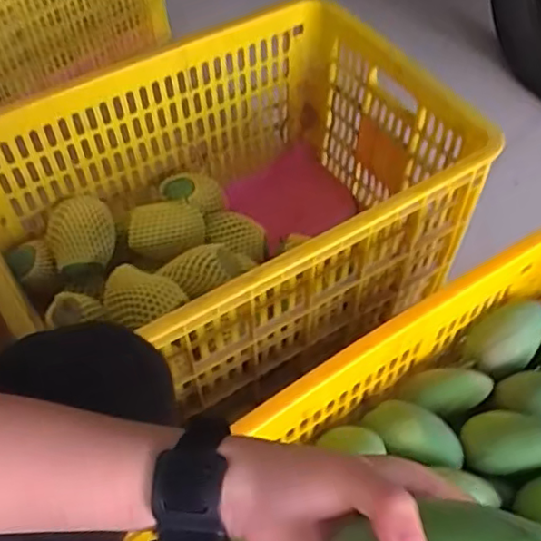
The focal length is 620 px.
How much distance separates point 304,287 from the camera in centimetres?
71.4

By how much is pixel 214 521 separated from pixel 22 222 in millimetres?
682

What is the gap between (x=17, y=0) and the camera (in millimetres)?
1076

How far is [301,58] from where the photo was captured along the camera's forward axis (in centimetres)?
98.1

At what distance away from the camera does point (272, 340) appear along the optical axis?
747 mm

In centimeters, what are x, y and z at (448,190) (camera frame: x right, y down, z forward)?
(21.0, -8.9, 73.2)

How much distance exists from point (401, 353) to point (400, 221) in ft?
0.57

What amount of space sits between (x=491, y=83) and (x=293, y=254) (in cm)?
89.5

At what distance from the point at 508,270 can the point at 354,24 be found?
1.488 feet

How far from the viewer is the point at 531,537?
0.790 feet

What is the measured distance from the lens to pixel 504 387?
0.64 meters

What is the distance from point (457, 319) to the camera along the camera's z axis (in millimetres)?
644

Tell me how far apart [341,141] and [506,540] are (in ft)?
2.77

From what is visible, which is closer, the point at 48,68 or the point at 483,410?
the point at 483,410

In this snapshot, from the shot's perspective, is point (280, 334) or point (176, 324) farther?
point (280, 334)

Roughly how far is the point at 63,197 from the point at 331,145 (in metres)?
0.43

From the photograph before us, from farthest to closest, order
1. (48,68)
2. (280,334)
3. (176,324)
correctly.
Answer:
(48,68), (280,334), (176,324)

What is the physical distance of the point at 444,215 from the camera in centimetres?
77.8

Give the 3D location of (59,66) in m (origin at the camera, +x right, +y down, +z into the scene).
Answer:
(-0.380, -0.359, 1.187)

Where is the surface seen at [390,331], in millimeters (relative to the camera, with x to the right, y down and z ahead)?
(115, 61, 581)

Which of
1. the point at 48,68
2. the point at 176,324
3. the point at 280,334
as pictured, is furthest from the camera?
the point at 48,68

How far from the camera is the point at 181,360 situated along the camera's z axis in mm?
670
